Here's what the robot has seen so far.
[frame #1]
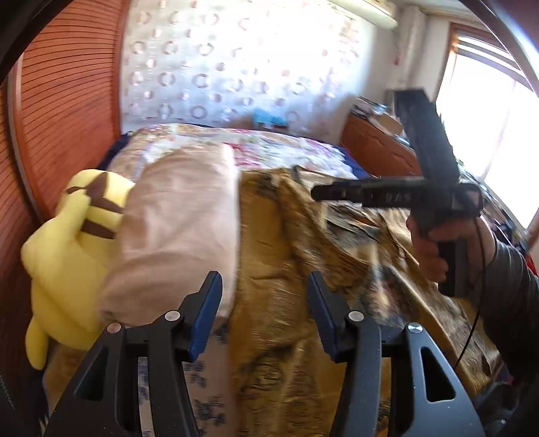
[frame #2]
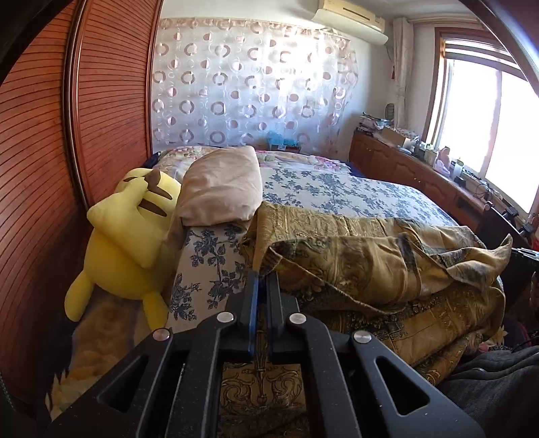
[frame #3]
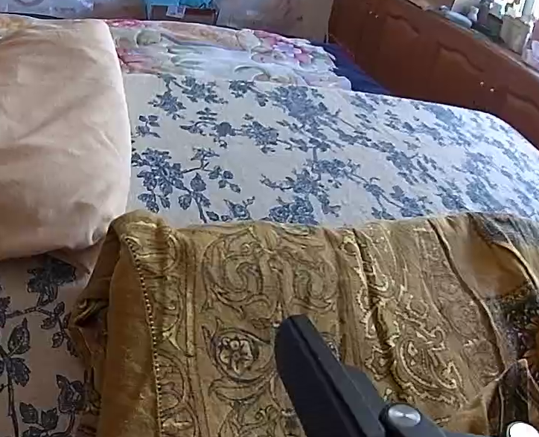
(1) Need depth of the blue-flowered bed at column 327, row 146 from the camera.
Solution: 0.387 metres
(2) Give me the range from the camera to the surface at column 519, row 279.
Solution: 0.275 metres
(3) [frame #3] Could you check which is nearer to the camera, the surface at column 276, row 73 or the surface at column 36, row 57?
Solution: The surface at column 36, row 57
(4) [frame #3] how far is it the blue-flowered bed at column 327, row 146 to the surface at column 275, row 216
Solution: 0.120 metres
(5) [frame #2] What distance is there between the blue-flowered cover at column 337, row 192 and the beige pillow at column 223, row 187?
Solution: 0.254 metres
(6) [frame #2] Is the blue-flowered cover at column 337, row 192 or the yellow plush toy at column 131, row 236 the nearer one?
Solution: The yellow plush toy
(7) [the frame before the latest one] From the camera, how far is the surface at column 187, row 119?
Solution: 1.765 metres
